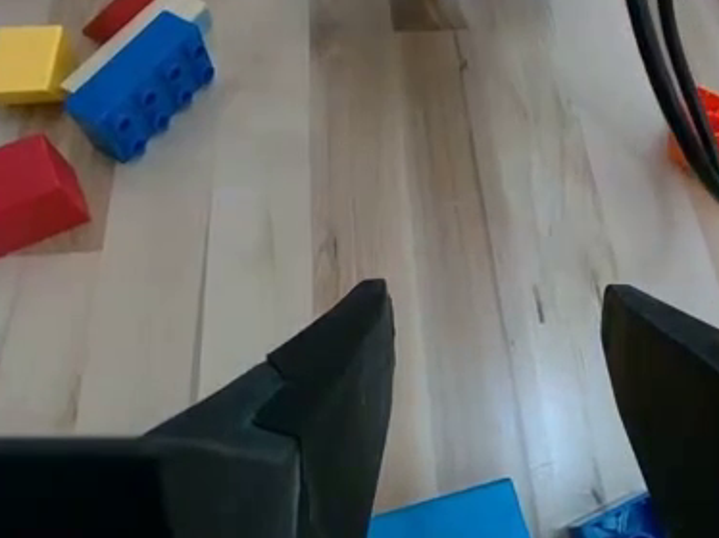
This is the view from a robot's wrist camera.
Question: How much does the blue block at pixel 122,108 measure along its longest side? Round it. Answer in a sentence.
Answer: My estimate is 7 cm.

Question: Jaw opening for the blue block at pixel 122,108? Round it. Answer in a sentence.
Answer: I'd put it at 3 cm.

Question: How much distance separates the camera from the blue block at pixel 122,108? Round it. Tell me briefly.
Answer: Roughly 26 cm.

